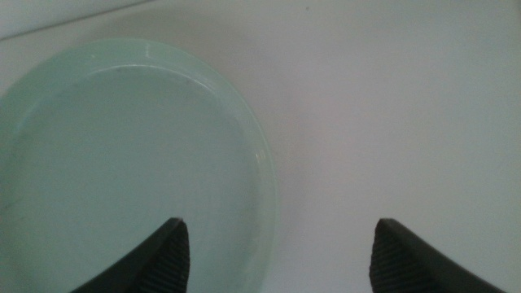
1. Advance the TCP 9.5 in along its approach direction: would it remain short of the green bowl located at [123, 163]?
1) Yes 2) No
2) No
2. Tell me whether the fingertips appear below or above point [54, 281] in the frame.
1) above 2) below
1) above
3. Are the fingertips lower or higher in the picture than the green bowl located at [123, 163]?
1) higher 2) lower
2) lower
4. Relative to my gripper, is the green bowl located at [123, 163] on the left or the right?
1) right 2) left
2) left
